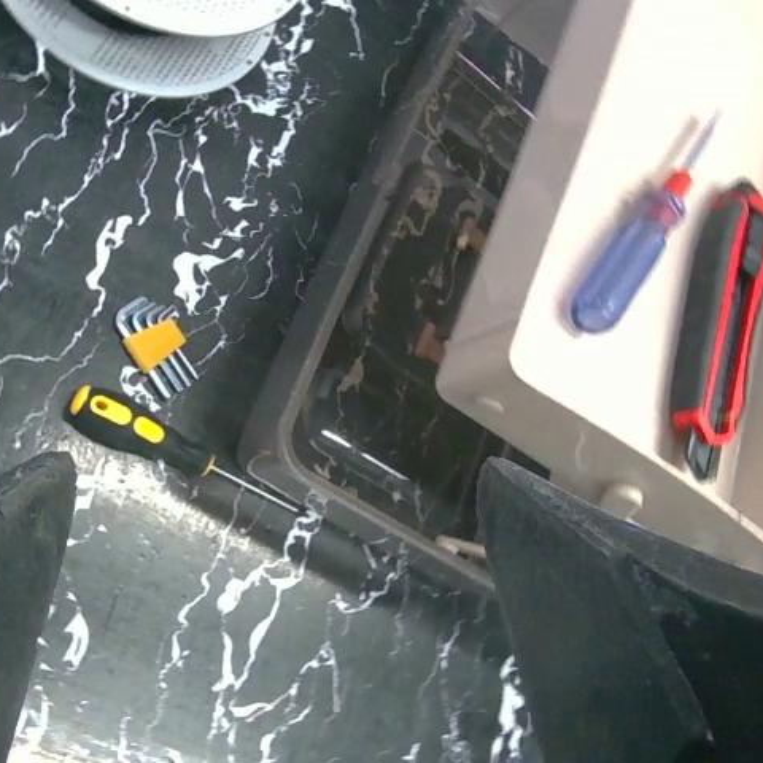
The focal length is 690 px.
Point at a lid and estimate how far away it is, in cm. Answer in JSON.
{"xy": [143, 62], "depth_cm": 43.2}
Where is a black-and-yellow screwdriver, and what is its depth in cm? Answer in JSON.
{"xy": [105, 417], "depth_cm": 36.4}
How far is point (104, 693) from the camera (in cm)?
36.2
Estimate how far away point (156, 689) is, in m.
0.373
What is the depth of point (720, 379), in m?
0.300
